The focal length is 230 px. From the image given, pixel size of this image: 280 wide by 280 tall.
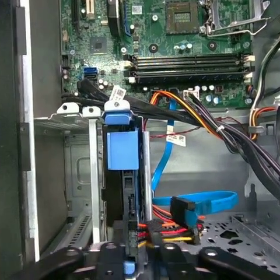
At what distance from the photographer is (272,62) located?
313mm

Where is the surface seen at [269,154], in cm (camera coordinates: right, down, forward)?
(13.4, 1.5, 24.9)

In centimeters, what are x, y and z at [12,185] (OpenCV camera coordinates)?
(-8.1, 2.9, 13.9)

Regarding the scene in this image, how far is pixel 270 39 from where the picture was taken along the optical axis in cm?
31.8

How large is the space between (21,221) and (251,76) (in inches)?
11.21

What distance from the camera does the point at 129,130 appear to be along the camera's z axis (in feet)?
0.54

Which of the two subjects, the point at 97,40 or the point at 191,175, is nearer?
the point at 97,40

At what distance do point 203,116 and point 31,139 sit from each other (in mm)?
175

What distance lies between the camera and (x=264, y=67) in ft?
1.00

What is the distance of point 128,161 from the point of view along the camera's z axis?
160 mm

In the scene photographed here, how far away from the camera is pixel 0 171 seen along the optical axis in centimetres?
13.9

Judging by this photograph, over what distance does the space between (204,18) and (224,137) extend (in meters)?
0.17

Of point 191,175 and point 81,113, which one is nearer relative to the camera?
point 81,113

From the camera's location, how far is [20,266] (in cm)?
14.0

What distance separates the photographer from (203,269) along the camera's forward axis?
10.8 cm

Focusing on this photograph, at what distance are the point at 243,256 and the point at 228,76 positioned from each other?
0.20m

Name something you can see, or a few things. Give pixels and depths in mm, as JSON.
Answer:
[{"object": "drive cage", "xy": [79, 176], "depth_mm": 308}, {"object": "disk", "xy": [124, 176], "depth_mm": 164}]
